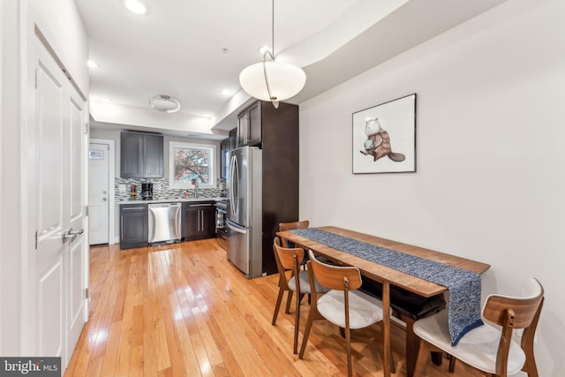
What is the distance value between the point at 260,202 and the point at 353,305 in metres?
1.92

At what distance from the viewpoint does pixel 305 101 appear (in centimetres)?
345

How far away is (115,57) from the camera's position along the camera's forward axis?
2727mm

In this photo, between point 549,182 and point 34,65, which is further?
point 549,182

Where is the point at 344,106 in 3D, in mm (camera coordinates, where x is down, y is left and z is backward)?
(-1012, -767, -2812)

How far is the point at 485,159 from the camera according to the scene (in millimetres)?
1658

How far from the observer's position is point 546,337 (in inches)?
55.5

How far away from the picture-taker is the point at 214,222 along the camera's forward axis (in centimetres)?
551

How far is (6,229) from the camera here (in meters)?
0.94

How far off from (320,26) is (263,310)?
2888 mm

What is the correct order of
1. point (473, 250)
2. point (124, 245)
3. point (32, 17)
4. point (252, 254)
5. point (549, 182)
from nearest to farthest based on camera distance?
point (32, 17) < point (549, 182) < point (473, 250) < point (252, 254) < point (124, 245)

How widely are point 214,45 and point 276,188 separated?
1.93 metres

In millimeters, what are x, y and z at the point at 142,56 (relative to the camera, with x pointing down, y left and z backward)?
(-1561, 1649, -2689)

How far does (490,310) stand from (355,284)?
631 millimetres

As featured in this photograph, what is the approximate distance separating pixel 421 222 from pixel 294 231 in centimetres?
128

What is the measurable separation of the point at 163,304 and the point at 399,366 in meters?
2.33

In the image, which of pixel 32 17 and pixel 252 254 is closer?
pixel 32 17

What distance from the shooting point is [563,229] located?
1.34 meters

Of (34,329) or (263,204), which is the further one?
(263,204)

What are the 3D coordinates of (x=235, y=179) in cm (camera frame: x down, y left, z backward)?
(-13, 72, -347)

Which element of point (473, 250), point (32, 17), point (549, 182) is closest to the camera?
point (32, 17)

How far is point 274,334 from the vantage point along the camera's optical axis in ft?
6.68

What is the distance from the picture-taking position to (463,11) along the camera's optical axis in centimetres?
161
